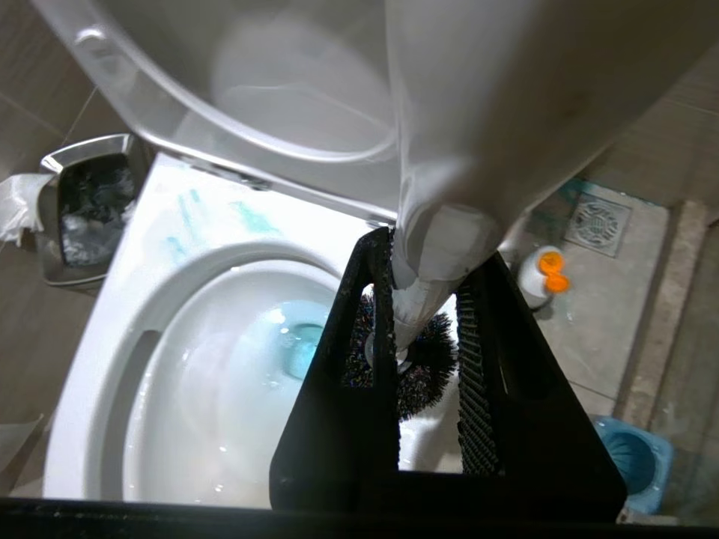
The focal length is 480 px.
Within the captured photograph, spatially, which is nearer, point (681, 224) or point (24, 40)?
point (24, 40)

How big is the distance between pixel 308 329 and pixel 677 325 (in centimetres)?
58.7

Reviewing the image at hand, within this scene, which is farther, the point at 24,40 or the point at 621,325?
the point at 621,325

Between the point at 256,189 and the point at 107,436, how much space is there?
307mm

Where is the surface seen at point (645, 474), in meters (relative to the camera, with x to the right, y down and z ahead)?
(0.371, 0.266, 0.610)

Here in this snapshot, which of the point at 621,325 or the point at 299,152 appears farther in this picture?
the point at 621,325

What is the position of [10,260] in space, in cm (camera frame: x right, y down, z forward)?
(-54.8, -1.4, 76.9)

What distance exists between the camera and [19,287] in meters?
0.799

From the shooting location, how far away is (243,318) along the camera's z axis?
24.82 inches

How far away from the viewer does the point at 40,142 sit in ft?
2.438

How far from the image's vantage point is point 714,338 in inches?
29.56

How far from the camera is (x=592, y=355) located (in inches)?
31.93

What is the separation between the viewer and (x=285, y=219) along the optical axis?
0.514 meters

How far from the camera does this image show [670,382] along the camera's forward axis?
73.5 centimetres

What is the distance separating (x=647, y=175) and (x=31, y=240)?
3.305 ft

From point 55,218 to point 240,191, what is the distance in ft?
1.177

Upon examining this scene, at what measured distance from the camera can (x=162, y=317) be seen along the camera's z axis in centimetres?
55.9
